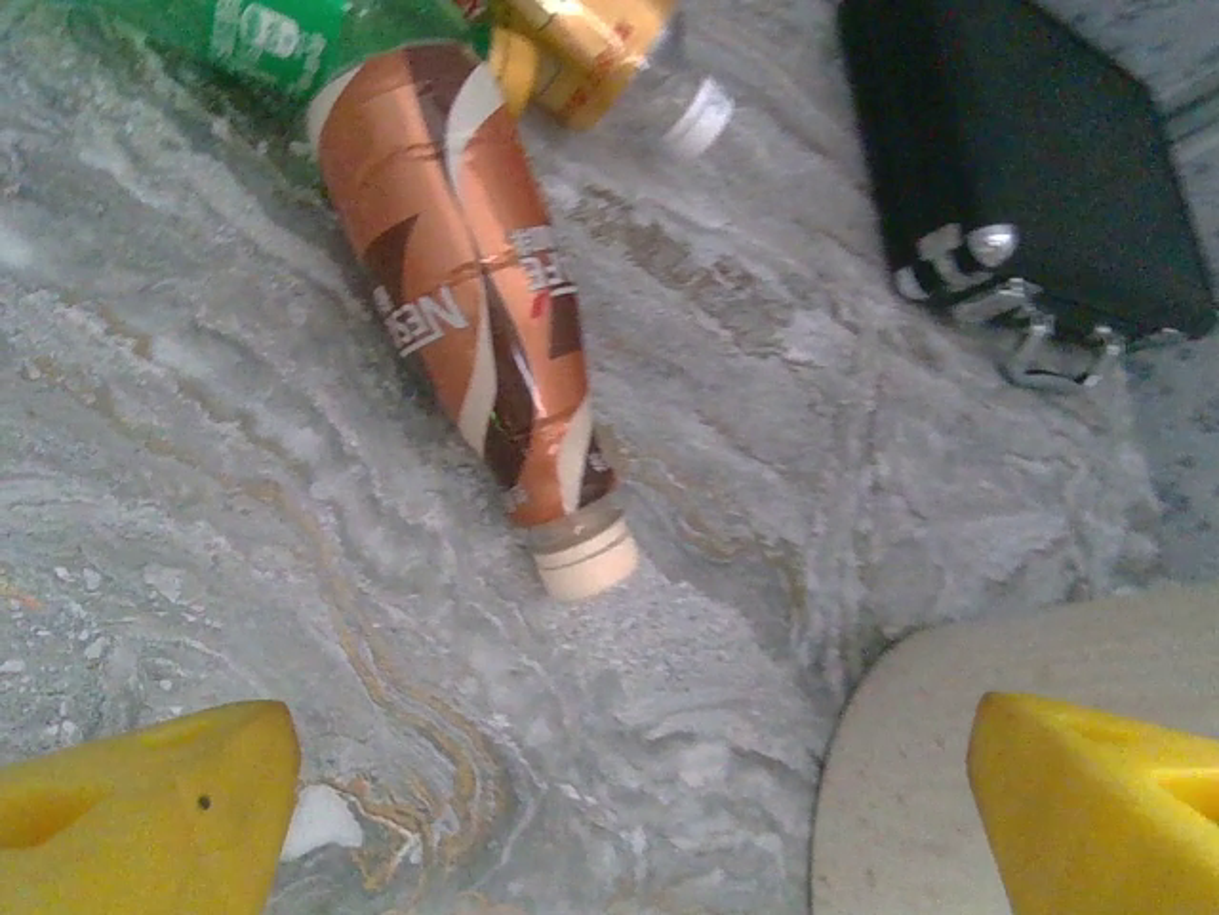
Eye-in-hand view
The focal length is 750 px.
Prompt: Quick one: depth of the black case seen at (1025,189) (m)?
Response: It's about 0.39 metres away.

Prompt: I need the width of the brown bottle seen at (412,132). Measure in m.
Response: 0.05 metres, roughly.

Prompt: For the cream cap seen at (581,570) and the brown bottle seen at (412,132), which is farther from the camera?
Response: Looks like the cream cap.

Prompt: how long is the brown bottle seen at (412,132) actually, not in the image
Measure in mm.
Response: close to 162 millimetres

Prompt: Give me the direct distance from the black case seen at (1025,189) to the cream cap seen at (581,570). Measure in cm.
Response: ~33 centimetres

